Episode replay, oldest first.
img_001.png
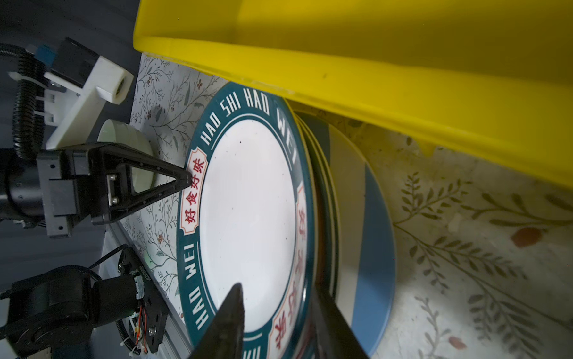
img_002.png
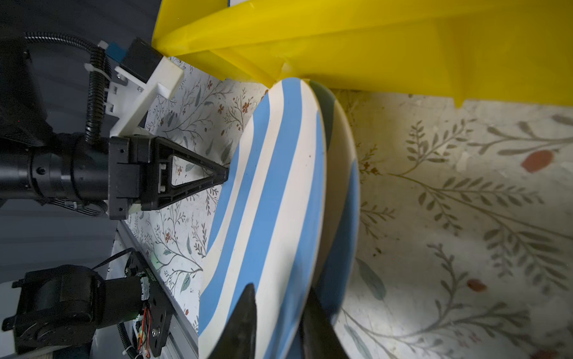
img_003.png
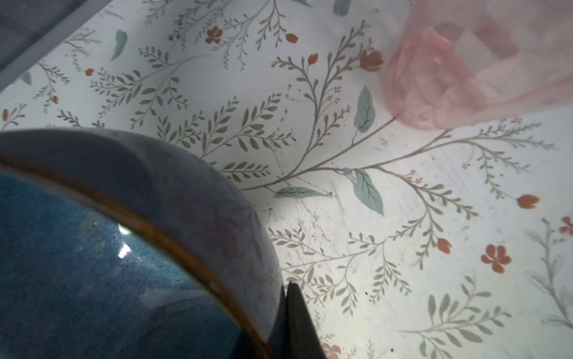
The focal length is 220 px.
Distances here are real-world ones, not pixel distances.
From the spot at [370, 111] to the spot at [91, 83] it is 24.6cm.
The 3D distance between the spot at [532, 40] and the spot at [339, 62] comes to 12.3cm.
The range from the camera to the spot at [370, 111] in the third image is 15.9cm.
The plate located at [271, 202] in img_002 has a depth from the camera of 13.2cm.
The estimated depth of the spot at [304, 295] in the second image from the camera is 7.6cm.
